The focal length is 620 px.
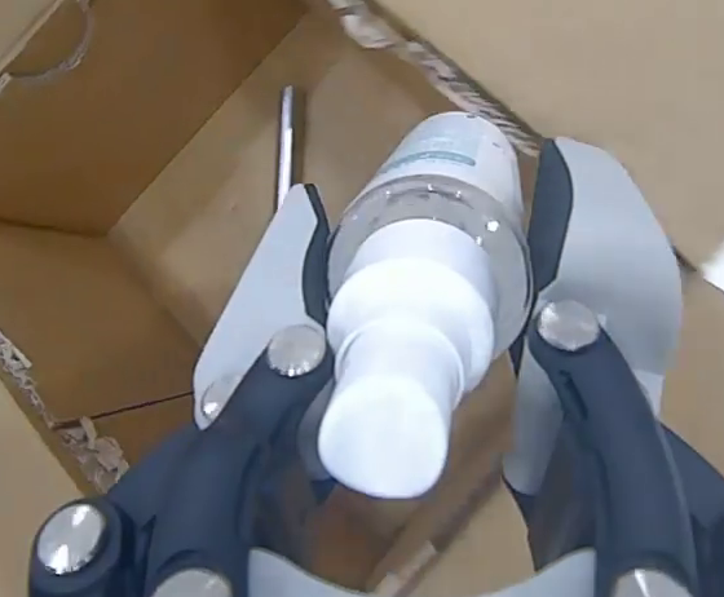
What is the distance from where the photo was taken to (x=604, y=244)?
0.317ft

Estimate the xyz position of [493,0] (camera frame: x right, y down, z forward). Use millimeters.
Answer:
(49, -114, 226)

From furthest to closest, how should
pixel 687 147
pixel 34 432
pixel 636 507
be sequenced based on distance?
pixel 34 432 > pixel 687 147 > pixel 636 507

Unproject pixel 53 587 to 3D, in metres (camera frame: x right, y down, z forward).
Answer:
(-0.032, 0.029, 0.076)

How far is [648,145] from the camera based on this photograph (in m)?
0.214

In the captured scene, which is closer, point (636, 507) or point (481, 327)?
point (636, 507)

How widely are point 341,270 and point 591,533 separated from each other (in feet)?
0.182

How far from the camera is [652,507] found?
0.223 ft

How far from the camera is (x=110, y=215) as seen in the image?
0.457m

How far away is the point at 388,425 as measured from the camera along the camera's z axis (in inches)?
3.07

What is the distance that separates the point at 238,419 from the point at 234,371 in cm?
1.5

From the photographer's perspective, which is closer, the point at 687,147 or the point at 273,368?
the point at 273,368

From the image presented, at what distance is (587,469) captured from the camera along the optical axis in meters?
0.074

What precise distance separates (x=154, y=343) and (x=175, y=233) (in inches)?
3.09

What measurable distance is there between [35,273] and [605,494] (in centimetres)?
37.7

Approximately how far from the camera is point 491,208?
10.5 centimetres

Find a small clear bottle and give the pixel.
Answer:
[432,237]

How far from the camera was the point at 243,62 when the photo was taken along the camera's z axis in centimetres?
41.8
